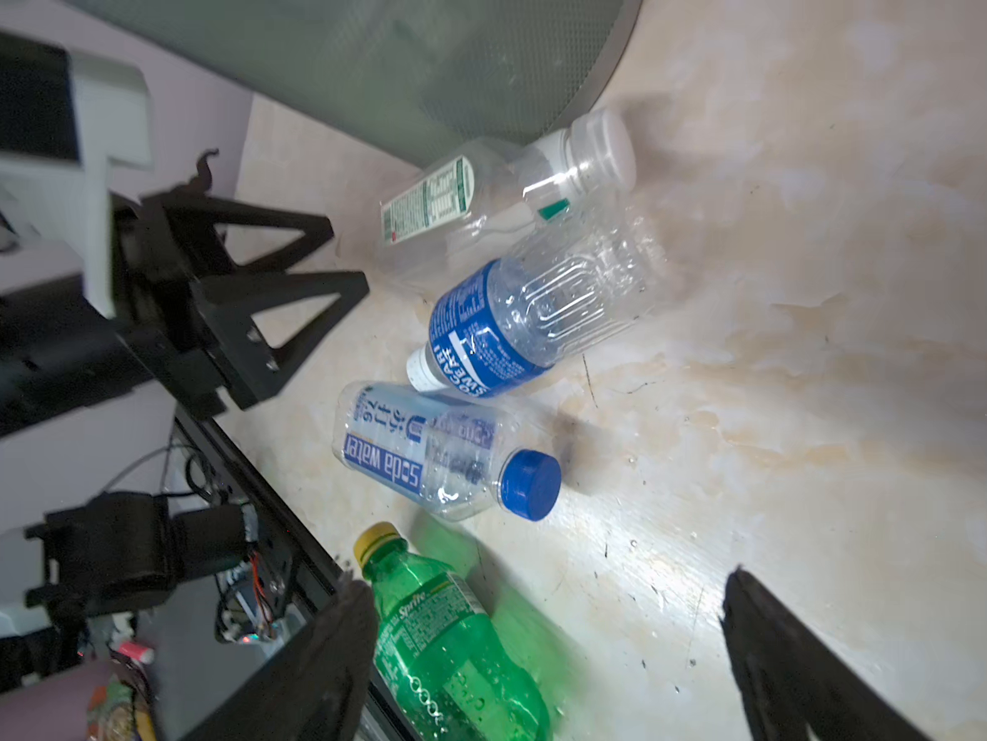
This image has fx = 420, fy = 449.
- If the gripper ignored the item closer to the image's top edge, which of the blue-labelled bottle seen at <450, 452> or the green bottle seen at <471, 702> would it pick?
- the green bottle
- After a quarter turn clockwise of the image, which of the green bottle seen at <471, 702> or the blue-labelled bottle seen at <450, 452> lies closer to the right edge?
- the blue-labelled bottle
